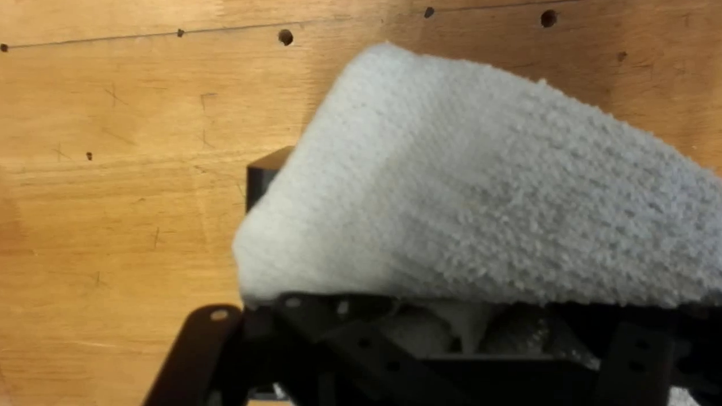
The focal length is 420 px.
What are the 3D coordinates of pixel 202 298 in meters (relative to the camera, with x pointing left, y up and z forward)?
(0.124, -0.075, 0.332)

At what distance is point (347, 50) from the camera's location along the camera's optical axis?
0.873ft

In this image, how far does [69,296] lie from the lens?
345 millimetres

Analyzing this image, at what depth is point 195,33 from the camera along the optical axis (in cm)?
27.3

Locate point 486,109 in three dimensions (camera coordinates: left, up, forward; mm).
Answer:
(-38, 28, 127)

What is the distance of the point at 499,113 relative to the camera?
12.5 cm

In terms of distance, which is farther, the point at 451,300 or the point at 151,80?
the point at 151,80

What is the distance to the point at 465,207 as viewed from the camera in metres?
0.120

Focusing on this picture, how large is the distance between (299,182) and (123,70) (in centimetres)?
22.5

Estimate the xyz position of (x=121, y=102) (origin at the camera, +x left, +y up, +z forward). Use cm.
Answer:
(16.6, 7.0, 29.2)

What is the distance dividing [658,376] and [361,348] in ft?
0.190

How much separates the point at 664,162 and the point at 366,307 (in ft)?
0.302

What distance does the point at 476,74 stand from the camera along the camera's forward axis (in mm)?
132

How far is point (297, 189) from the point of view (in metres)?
0.132

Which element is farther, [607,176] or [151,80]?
[151,80]

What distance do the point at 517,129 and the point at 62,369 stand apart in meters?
0.427

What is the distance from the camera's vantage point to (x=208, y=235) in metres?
0.315

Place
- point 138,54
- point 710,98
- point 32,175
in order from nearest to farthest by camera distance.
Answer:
point 710,98 → point 138,54 → point 32,175

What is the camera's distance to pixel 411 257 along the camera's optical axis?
0.394ft

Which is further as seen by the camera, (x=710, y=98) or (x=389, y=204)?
(x=710, y=98)

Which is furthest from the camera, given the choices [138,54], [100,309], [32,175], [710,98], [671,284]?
[100,309]

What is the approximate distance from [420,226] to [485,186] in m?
0.022

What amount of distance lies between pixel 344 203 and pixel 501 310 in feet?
0.190
